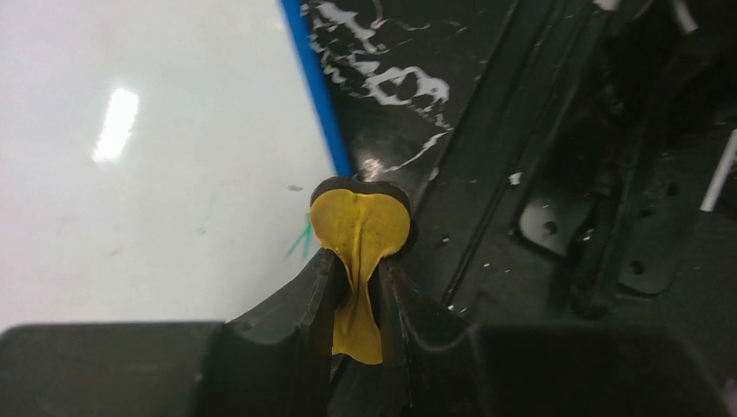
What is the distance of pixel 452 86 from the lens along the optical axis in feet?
0.652

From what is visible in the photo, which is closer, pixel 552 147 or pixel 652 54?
pixel 652 54

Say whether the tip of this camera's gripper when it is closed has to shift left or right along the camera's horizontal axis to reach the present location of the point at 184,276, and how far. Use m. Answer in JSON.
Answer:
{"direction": "left", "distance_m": 0.090}

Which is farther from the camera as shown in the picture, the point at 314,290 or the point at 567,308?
the point at 567,308

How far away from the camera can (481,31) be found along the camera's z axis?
0.202m

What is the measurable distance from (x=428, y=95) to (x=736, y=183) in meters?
0.150

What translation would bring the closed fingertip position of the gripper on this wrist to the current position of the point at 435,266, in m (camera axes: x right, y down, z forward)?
(0.039, 0.009, 0.037)

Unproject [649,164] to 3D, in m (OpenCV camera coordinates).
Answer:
(0.132, -0.022, 0.170)

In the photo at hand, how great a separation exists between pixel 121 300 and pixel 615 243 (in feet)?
0.800

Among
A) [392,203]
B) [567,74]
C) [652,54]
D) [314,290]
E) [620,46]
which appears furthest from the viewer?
[567,74]

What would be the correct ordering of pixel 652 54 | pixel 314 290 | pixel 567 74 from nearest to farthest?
pixel 314 290, pixel 652 54, pixel 567 74

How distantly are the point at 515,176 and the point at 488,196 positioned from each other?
0.017 m

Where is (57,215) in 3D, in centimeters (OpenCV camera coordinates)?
(-16.6, 0.2, 20.2)

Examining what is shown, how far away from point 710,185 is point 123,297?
293 mm

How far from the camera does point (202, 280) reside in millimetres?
194

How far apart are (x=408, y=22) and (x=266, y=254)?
149 millimetres

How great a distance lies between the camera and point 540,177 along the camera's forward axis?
181mm

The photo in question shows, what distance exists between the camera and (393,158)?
19.6 centimetres

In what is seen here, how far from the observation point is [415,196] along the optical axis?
191 mm

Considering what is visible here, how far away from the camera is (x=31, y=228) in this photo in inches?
7.97

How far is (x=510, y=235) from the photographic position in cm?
18.4

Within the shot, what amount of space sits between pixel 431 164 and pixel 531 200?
0.168ft

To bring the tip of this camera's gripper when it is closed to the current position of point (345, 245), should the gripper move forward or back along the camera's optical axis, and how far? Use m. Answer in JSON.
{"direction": "back", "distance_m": 0.020}

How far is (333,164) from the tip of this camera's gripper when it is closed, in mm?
57

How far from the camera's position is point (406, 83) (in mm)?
202

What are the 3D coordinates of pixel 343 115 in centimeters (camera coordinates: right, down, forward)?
(-1.0, -5.2, 20.3)
